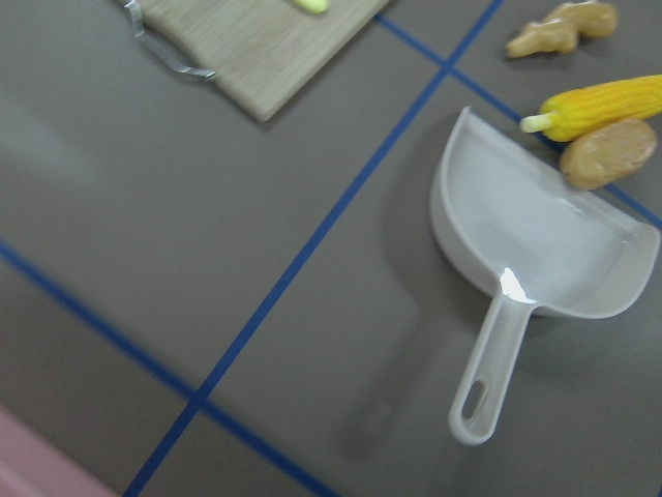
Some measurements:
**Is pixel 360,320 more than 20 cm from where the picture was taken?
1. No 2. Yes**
2

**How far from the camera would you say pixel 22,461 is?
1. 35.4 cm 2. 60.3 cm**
1

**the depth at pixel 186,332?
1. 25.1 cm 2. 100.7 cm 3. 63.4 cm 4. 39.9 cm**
4

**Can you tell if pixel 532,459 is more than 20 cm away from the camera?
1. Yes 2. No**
1

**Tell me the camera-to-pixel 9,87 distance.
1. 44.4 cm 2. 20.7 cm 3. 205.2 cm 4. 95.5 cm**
1

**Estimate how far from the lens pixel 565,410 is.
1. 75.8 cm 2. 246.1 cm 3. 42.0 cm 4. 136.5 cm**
3

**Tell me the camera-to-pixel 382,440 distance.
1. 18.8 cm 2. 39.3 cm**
2

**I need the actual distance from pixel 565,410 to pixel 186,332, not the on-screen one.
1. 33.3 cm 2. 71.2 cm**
1

